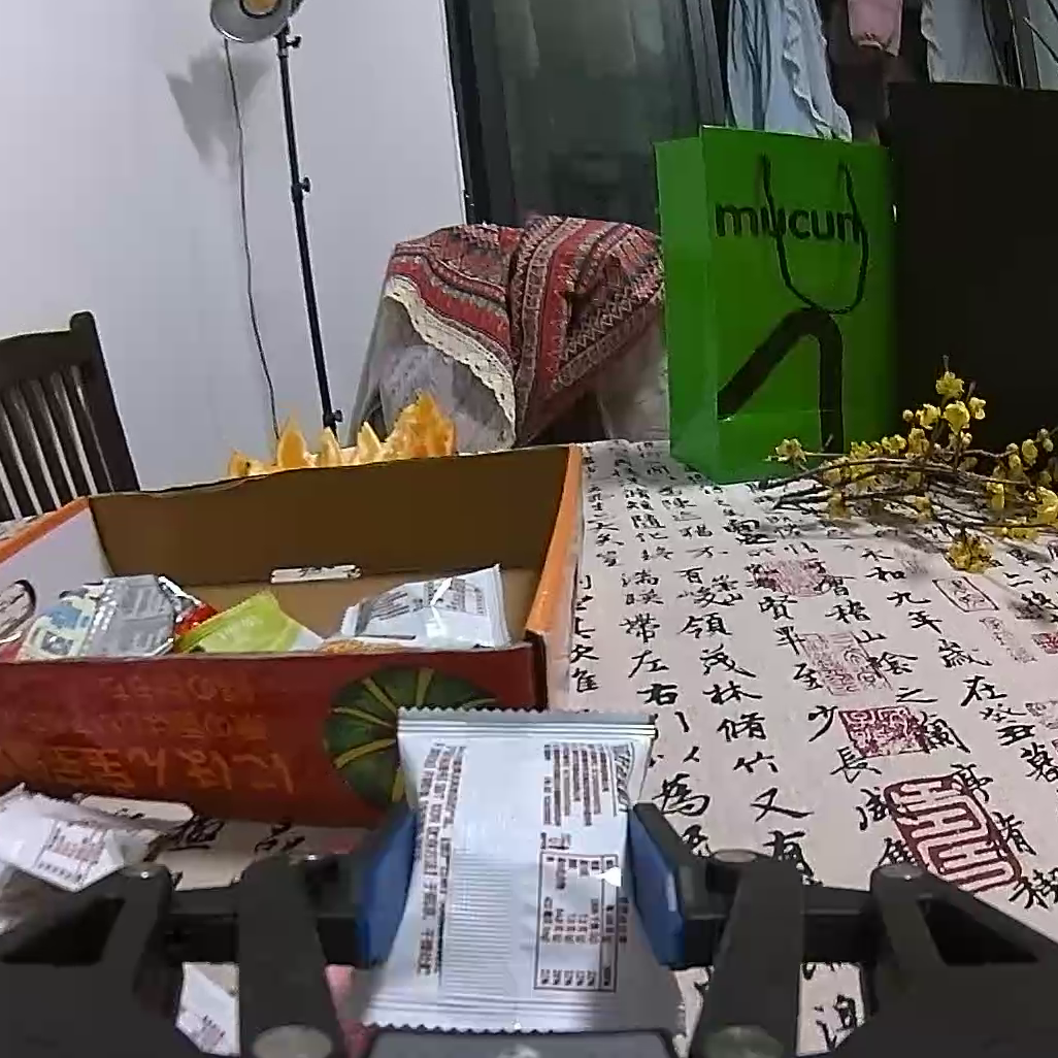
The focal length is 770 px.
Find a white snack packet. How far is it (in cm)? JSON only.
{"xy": [448, 610], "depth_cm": 33.0}
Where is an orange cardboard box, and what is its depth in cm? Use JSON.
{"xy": [236, 736], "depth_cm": 23.5}
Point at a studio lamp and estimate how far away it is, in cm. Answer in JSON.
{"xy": [253, 6], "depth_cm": 115.6}
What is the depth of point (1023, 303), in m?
0.425
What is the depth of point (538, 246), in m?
1.067
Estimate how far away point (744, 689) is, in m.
0.308
